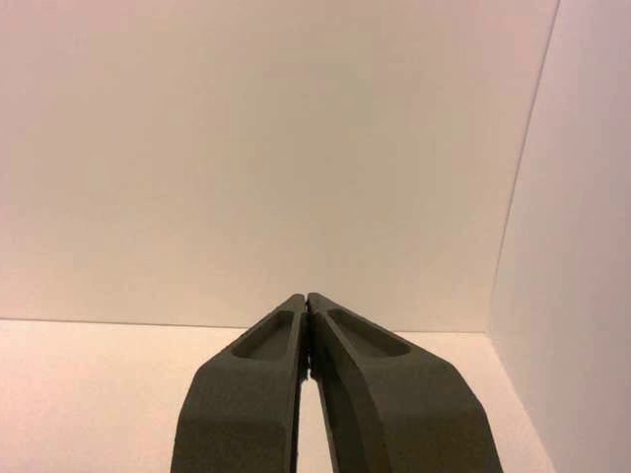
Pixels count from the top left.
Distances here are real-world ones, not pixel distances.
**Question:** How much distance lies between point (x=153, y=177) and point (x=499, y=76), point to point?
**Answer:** 0.465 m.

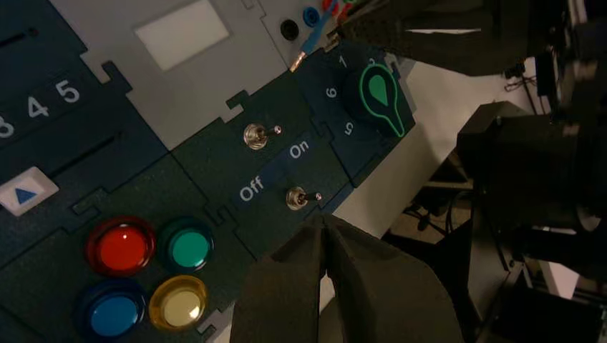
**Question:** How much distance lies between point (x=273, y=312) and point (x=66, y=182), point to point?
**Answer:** 0.137 m.

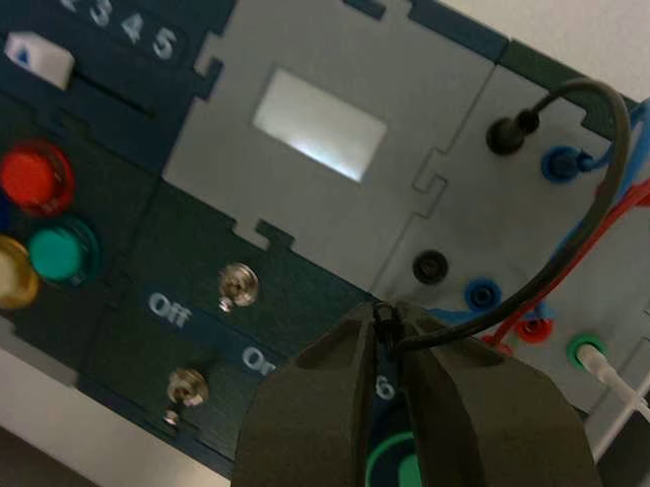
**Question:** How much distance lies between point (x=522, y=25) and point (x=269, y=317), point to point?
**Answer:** 0.203 m.

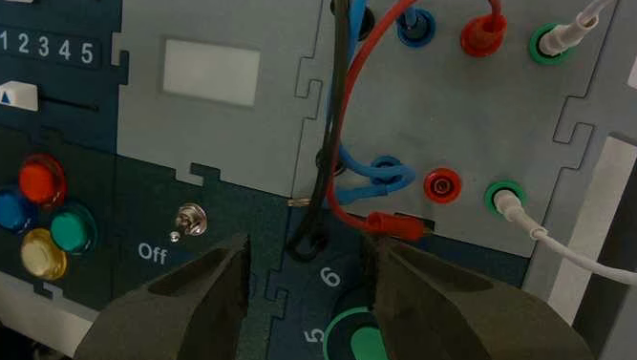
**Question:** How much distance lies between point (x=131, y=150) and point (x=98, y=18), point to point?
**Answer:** 0.067 m.

